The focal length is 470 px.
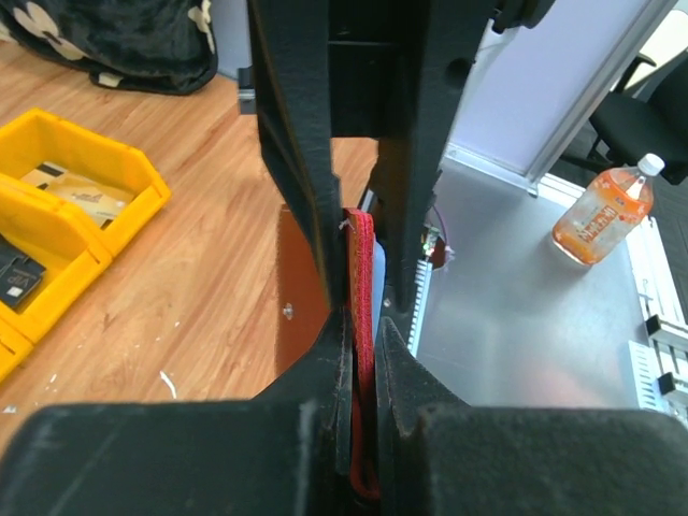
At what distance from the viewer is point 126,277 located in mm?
551

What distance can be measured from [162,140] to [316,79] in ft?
2.12

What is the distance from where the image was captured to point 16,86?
69.7 centimetres

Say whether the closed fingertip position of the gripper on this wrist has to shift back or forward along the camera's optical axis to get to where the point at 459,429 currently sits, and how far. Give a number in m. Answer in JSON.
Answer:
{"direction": "back", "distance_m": 0.116}

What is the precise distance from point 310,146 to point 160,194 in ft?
1.67

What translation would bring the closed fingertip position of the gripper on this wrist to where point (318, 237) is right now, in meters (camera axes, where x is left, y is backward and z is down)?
(0.016, -0.003, -0.027)

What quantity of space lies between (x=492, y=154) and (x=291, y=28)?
846 millimetres

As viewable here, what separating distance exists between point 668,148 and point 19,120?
2.44 meters

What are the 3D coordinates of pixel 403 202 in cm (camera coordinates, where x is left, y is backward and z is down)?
(-2.0, -15.4, -1.8)

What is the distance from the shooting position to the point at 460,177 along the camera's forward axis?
0.85 m

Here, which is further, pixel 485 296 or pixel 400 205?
pixel 485 296

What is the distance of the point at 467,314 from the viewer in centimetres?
65.1

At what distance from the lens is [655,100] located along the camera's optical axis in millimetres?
2315

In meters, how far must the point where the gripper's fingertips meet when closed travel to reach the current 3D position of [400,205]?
0.04

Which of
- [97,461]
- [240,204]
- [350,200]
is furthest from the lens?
[350,200]

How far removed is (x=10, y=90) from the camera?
69.0 cm

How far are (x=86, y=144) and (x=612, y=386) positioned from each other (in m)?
0.77

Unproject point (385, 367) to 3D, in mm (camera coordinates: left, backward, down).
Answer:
(-9, -97, 23)

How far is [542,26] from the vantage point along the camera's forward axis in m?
0.71

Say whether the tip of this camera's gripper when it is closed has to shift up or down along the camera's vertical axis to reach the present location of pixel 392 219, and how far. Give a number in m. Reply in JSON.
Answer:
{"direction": "up", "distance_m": 0.034}

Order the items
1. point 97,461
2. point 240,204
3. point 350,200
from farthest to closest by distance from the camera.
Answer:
point 350,200 > point 240,204 > point 97,461

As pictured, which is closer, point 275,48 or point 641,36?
point 275,48

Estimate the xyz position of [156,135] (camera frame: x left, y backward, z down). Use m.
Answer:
(0.280, -0.711, -0.183)

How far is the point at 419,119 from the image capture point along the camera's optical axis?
0.457 feet

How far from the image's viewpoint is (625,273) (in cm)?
80.5

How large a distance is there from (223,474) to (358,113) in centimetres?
16.3
